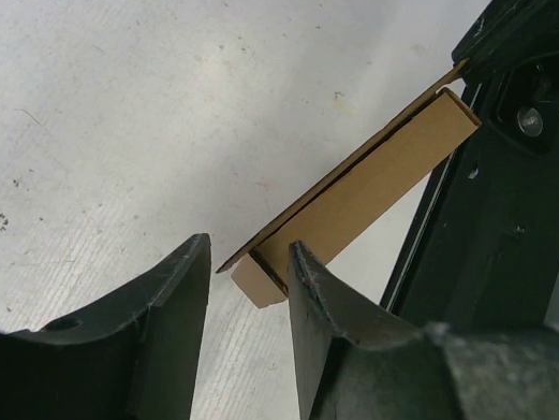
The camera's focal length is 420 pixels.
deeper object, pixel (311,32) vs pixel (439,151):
pixel (311,32)
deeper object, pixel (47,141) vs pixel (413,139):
pixel (47,141)
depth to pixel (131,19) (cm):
30.4
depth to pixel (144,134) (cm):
29.6
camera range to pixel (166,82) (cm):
30.6
